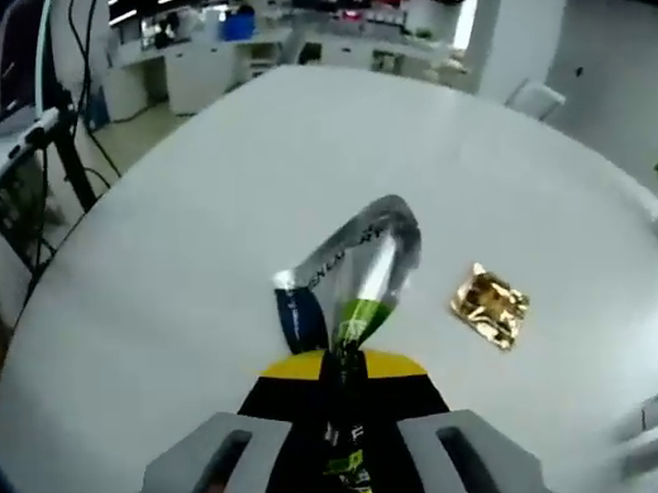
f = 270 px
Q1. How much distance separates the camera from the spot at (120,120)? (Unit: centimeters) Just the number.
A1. 220.4

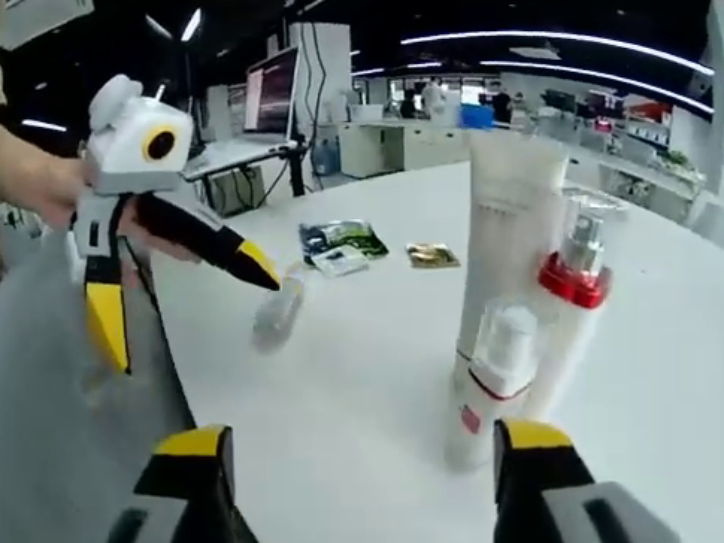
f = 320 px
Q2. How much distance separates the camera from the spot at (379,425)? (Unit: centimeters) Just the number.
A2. 20.6

